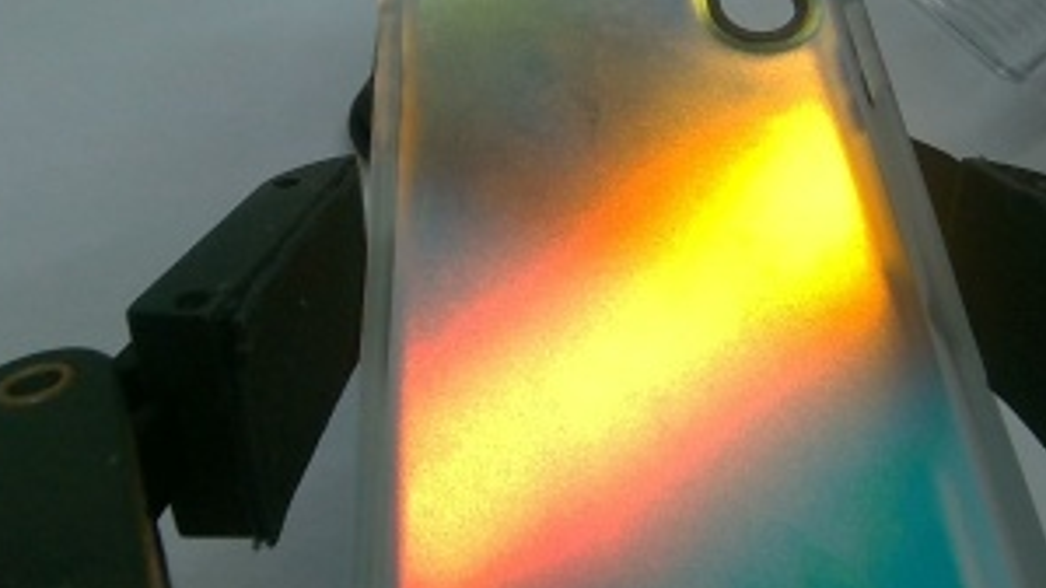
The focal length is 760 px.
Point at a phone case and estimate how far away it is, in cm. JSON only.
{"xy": [683, 428], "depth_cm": 7.9}
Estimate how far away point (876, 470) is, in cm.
7.6
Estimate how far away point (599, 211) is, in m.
0.090
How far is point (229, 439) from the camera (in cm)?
6.9
